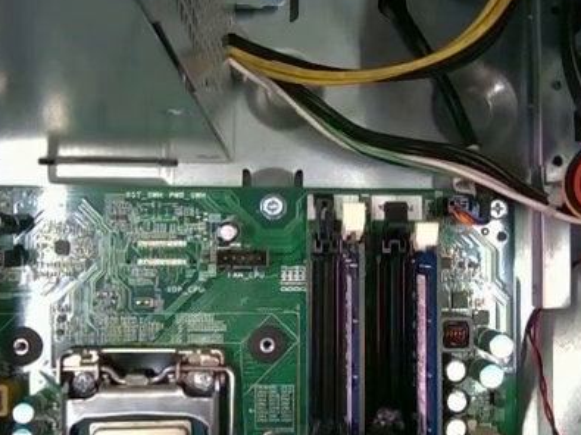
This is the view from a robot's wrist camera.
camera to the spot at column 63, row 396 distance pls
It's 7 in away.
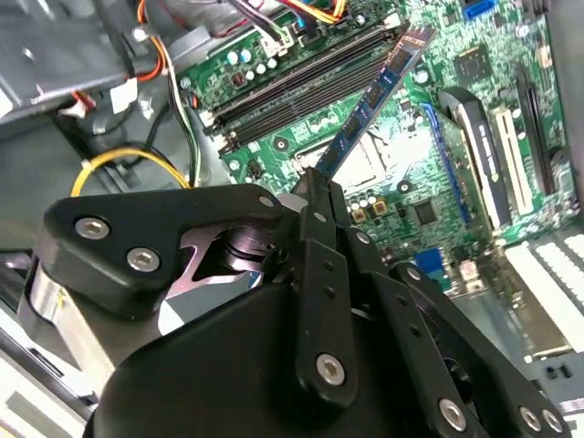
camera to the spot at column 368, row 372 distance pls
It's 3 in away.
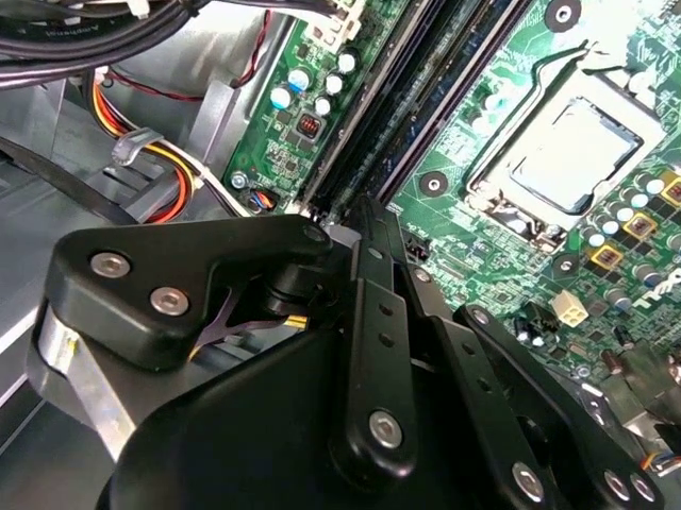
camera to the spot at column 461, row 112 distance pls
It's 7 in away.
